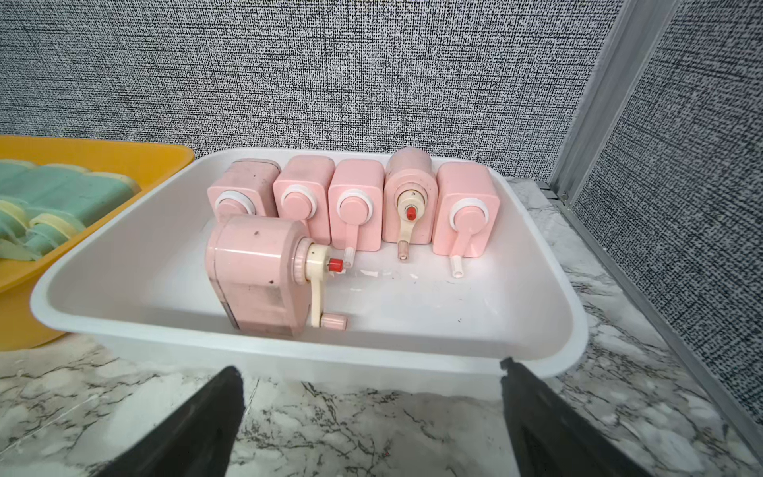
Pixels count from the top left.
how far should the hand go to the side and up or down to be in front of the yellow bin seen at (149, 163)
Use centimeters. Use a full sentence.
To line the gripper up with the yellow bin, it should move 30.0 cm to the left and 0.5 cm up.
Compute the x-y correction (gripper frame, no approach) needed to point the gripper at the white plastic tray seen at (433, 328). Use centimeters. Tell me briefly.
You'd move 5.2 cm to the right and 8.5 cm down.
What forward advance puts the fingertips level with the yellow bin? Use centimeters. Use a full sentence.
In the gripper's forward direction, the gap from the tips to the yellow bin measures 29.2 cm.
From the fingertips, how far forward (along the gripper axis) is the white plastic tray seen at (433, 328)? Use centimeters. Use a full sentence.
The axial distance from the jaws to the white plastic tray is 10.8 cm.
